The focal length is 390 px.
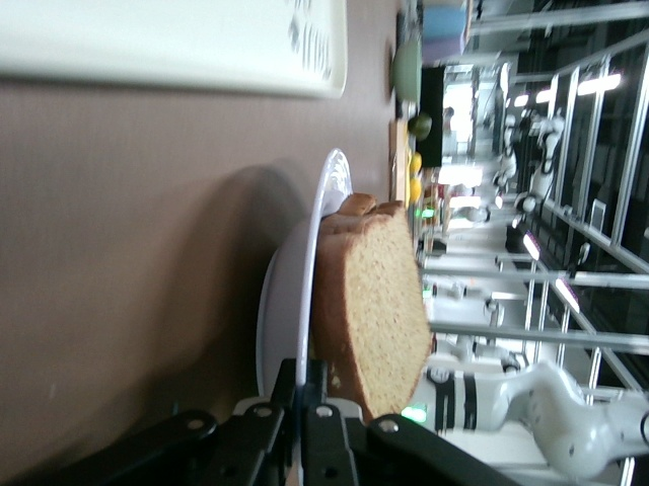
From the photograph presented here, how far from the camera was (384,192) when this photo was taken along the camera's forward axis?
2.541 ft

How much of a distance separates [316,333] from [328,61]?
10.15 inches

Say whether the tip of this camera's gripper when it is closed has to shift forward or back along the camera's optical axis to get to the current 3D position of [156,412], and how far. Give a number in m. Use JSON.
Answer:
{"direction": "back", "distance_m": 0.028}

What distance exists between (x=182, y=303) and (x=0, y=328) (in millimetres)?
65

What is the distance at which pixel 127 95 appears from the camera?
11.8cm

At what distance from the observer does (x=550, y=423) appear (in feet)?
2.29

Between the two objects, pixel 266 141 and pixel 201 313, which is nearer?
pixel 201 313

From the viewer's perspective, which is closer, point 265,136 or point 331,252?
point 331,252

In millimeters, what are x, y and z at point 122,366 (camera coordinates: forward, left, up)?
(120, 63, -37)

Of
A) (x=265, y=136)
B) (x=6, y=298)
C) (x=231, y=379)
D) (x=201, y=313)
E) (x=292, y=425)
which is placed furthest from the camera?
(x=265, y=136)

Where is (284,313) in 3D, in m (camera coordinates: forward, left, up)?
(0.168, 0.018, -0.028)

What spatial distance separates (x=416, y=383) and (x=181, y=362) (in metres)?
0.14

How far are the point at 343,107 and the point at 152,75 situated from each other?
0.30 meters

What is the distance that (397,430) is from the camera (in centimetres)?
10.9

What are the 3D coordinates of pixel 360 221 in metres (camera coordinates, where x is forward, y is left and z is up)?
(0.203, -0.017, 0.014)

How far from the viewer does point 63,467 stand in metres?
0.10

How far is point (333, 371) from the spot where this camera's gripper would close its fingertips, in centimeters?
1.6

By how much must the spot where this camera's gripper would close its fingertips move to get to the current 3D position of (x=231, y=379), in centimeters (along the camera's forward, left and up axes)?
(2.2, 3.5, -0.1)

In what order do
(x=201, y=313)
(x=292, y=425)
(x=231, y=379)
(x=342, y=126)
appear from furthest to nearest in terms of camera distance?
(x=342, y=126), (x=231, y=379), (x=201, y=313), (x=292, y=425)

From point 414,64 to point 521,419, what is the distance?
75.1 cm

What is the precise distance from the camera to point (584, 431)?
0.66 meters

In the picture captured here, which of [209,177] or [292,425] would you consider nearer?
[292,425]

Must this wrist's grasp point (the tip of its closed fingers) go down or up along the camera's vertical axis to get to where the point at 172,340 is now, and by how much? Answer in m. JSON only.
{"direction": "up", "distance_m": 0.028}

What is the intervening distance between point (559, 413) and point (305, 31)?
751 millimetres

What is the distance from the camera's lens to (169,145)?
0.455ft

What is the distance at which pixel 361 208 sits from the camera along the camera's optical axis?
0.760 ft

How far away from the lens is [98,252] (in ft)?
0.36
